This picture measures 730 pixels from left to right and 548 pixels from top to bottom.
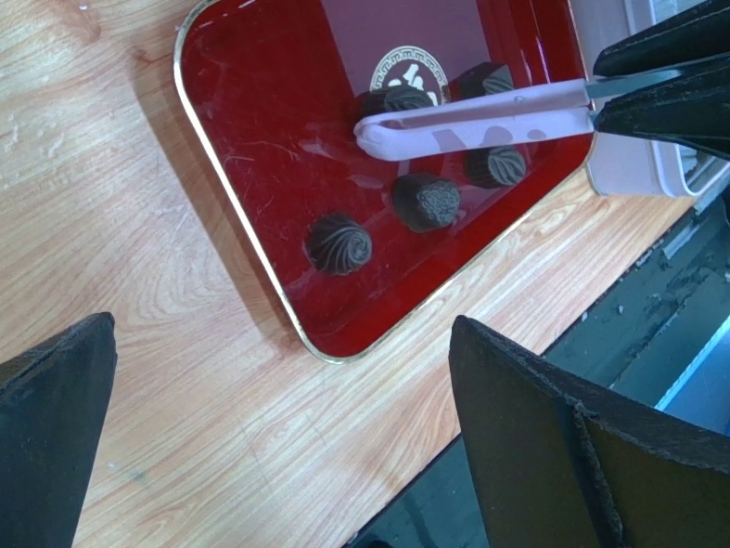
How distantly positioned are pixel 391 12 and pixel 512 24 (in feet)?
0.297

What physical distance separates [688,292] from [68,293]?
1.555ft

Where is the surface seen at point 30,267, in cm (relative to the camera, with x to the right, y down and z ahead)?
(-12.2, -0.2, 20.5)

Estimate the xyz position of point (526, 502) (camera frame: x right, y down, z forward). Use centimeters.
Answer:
(2.7, 3.9, 10.7)

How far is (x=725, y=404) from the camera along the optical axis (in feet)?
1.911

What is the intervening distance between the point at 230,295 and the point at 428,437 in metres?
0.155

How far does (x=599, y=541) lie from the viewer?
0.276ft

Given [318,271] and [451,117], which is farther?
[318,271]

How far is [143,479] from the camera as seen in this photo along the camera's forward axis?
243 millimetres

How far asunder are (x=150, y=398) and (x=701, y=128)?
226 millimetres

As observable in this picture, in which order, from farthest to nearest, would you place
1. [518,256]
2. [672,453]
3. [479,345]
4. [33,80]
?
[518,256]
[33,80]
[479,345]
[672,453]

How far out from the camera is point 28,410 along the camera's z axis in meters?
0.092

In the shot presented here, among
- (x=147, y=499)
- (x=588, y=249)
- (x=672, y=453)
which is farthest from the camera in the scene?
(x=588, y=249)

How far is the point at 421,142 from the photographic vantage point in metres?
0.258

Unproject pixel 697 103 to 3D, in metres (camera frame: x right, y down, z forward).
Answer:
(0.104, -0.054, 0.204)

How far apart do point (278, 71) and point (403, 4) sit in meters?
0.082

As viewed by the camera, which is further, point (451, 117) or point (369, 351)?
point (369, 351)

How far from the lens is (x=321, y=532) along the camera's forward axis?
30.8 cm

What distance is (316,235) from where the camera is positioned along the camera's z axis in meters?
0.277

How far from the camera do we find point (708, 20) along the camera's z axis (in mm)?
202

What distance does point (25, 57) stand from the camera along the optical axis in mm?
195

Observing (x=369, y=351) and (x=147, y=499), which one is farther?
(x=369, y=351)

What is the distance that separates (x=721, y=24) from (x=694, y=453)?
0.581 ft
